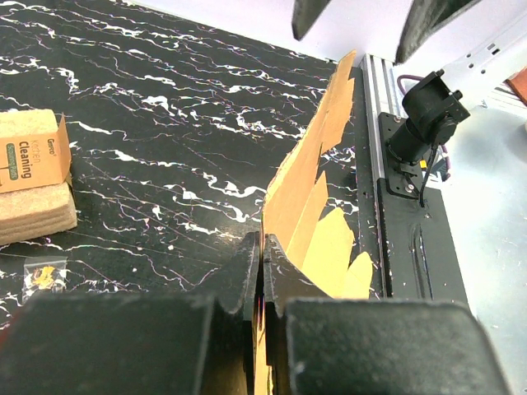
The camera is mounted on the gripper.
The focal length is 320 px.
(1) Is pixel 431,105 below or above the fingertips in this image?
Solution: In the image, pixel 431,105 is above the fingertips.
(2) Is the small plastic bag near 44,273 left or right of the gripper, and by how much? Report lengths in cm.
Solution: Roughly 23.4 centimeters left for the small plastic bag near 44,273.
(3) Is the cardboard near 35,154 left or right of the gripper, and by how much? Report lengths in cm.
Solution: Roughly 26.1 centimeters left for the cardboard near 35,154.
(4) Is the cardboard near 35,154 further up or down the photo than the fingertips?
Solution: The cardboard near 35,154 is further up in the photo.
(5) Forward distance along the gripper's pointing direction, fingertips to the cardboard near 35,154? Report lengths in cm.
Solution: That'd be 19.2 centimeters.
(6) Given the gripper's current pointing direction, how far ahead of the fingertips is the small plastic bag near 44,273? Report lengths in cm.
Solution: Estimated 7.7 centimeters.
